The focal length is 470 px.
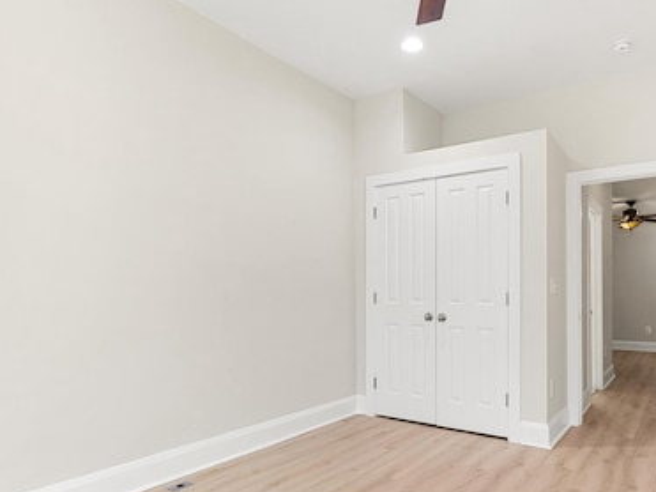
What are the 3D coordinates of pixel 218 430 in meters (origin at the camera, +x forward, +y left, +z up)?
(3.25, 0.72, -1.27)

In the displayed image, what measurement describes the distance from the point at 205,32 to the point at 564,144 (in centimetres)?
294

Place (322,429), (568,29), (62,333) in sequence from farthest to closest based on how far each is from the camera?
(322,429) > (568,29) > (62,333)

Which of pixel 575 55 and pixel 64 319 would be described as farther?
pixel 575 55

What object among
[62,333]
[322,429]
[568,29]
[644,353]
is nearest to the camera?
[62,333]

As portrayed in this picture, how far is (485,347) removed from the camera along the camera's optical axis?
11.7 ft

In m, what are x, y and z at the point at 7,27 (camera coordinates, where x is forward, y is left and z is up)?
(2.66, 1.48, 1.01)

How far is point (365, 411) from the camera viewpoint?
4219 mm

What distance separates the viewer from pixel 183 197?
3243mm

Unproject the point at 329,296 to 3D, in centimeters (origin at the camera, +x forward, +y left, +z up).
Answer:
(416, -5, -46)

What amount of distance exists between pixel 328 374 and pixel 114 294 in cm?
189

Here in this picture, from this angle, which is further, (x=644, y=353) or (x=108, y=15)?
(x=644, y=353)

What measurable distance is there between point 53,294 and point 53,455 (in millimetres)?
814

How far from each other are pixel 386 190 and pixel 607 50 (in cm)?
206

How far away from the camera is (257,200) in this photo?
367 cm

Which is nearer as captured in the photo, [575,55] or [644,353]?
[575,55]

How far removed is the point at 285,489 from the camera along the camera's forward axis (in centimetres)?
270

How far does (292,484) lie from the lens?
2.77m

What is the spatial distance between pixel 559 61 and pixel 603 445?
300cm

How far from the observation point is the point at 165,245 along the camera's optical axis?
312 cm

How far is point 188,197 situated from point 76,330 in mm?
1032

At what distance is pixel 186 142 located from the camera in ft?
10.8

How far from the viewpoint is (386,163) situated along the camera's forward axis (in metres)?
4.35
